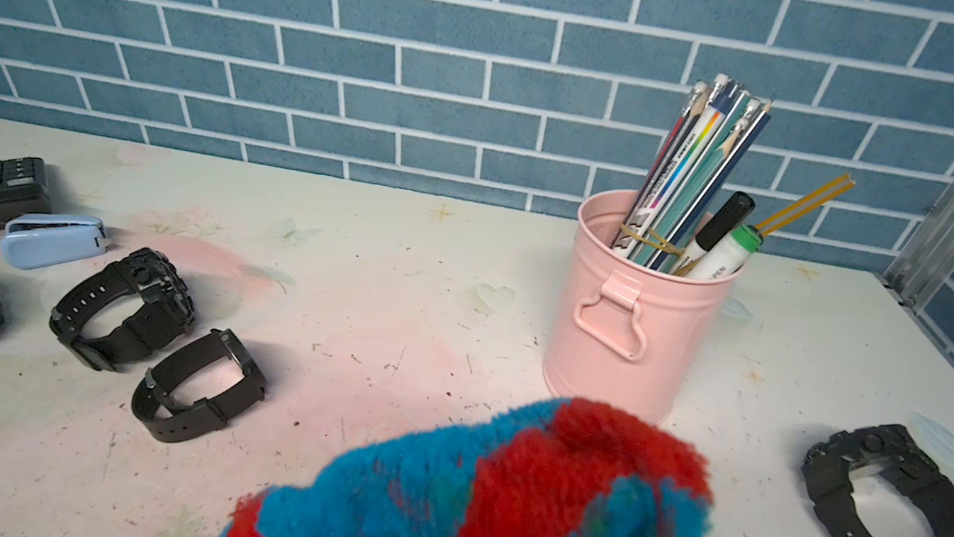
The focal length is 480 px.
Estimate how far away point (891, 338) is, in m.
0.433
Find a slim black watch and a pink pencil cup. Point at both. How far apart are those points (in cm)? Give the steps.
Slim black watch: at (200, 418), depth: about 26.7 cm
Pink pencil cup: at (634, 317), depth: about 25.6 cm
Gap in the image plane: about 24.5 cm
Depth gap = 26.7 - 25.6 = 1.1 cm
Distance = sqrt(gap in the image plane^2 + depth gap^2) = sqrt(24.5^2 + 1.1^2) = 24.5 cm
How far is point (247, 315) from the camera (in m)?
0.356
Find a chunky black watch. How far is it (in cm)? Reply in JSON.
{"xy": [880, 450], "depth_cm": 27.0}
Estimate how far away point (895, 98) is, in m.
0.453
